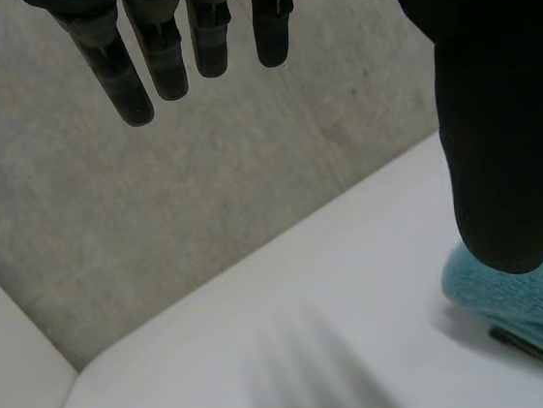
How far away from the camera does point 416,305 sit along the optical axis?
13.11 inches

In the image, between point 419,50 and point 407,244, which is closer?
point 407,244

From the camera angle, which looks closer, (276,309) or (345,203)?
(276,309)

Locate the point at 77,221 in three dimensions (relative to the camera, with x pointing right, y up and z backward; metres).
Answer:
(-0.313, -0.028, -0.623)

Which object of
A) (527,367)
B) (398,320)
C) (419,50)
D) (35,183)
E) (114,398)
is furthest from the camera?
(419,50)

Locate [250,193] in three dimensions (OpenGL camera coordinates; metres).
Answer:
(-0.037, 0.019, -0.676)

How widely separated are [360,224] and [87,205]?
433 mm

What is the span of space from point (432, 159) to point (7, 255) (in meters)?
0.697

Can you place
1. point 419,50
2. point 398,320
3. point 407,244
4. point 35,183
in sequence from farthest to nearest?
1. point 419,50
2. point 35,183
3. point 407,244
4. point 398,320

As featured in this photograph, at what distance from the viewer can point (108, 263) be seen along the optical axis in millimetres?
643

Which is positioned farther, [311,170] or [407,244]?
[311,170]

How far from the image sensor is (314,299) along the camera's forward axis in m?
0.441

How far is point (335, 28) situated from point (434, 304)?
524 millimetres

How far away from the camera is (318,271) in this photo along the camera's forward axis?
1.612 feet

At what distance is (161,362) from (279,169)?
36.2cm

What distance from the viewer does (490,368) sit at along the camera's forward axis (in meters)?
0.240

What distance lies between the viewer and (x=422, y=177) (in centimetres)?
56.5

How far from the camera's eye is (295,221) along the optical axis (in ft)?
2.295

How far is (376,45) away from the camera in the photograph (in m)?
0.685

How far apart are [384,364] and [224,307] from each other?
0.309 meters

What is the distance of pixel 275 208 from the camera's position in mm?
690

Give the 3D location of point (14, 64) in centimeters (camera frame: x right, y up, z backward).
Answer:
(-37.9, 20.5, -57.0)

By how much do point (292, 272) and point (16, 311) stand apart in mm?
440
